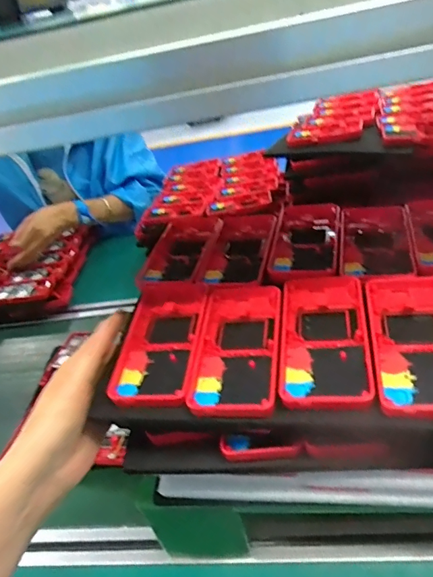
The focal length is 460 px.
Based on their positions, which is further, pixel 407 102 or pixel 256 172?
pixel 256 172

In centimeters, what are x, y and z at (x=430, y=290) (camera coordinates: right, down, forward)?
(16.8, 0.2, 35.9)

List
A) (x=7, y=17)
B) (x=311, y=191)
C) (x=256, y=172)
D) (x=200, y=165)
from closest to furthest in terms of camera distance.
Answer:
1. (x=7, y=17)
2. (x=311, y=191)
3. (x=256, y=172)
4. (x=200, y=165)

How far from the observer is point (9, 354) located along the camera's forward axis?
35.50 inches

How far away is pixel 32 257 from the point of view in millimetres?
1026

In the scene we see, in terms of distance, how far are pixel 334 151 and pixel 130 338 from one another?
54.8 centimetres

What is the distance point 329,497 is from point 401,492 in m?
0.06

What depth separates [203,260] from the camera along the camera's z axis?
1.523ft

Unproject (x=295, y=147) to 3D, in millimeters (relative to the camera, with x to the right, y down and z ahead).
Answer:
(138, -246, 799)

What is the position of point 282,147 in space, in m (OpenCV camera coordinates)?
(0.120, -0.253, 0.825)

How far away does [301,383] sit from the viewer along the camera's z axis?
318mm

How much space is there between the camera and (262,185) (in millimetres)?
932

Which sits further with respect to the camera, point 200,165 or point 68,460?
point 200,165

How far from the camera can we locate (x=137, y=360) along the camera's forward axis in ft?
1.22

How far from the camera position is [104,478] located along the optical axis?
0.60 metres

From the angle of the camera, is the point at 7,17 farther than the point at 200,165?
No

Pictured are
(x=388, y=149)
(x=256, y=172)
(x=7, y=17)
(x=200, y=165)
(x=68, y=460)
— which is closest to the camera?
(x=68, y=460)

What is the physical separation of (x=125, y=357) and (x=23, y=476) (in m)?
0.11

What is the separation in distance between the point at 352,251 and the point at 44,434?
1.003ft

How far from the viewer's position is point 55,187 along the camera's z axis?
120.7 cm

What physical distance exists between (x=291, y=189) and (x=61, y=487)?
0.65 metres

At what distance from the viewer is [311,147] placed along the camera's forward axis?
78.8cm

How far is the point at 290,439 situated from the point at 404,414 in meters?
0.09
